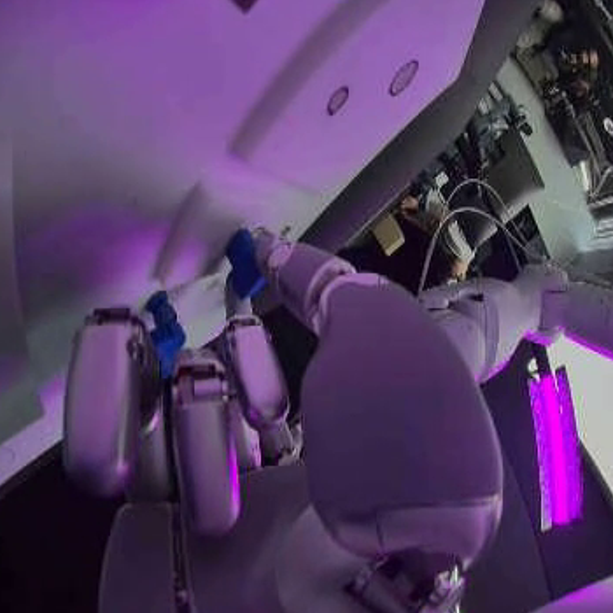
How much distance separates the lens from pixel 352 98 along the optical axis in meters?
0.10

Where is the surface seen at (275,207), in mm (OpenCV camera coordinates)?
(-19, -49, 142)

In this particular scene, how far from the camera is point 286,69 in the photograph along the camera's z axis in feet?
0.22

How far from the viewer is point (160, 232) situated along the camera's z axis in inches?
3.38

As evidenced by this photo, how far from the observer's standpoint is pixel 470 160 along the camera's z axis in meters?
0.54

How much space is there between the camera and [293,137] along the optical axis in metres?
0.10

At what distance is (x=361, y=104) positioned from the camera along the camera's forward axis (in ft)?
0.35

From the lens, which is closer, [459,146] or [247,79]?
[247,79]

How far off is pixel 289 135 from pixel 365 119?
0.191 feet

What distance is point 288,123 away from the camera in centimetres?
8.7

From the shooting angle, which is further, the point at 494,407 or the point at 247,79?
the point at 494,407

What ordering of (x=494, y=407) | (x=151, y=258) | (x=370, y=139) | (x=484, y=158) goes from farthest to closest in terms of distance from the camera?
(x=494, y=407) → (x=484, y=158) → (x=370, y=139) → (x=151, y=258)

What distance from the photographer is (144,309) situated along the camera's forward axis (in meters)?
0.12

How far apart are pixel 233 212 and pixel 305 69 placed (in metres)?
0.07

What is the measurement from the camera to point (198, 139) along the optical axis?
0.07 m

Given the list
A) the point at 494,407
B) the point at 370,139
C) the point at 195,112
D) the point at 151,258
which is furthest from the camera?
the point at 494,407

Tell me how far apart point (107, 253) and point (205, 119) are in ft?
0.18

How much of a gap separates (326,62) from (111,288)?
114 millimetres

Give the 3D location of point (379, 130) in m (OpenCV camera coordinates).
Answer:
(0.052, -0.101, 0.149)

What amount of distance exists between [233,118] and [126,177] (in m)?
0.04

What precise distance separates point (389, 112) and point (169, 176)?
0.14m

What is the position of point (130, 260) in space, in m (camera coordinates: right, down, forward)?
(-0.074, -0.017, 0.083)

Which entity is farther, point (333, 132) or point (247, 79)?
point (333, 132)
